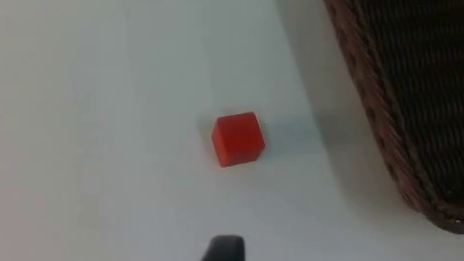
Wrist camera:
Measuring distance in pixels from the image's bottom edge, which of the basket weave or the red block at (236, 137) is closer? The red block.
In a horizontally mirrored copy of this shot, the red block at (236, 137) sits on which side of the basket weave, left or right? Right.
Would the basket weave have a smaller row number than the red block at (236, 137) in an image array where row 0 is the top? Yes.
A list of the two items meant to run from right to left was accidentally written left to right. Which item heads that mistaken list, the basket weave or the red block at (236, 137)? The red block.
